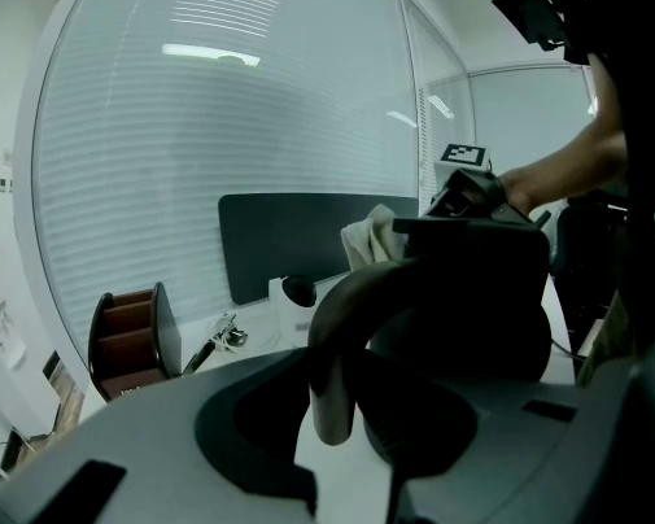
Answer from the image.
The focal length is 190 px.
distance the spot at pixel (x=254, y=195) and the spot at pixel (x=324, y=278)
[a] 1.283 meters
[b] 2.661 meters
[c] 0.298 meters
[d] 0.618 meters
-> [c]
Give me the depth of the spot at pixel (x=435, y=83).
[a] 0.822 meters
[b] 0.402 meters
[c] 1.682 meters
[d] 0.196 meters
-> [a]
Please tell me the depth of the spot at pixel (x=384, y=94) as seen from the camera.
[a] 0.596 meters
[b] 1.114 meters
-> [a]
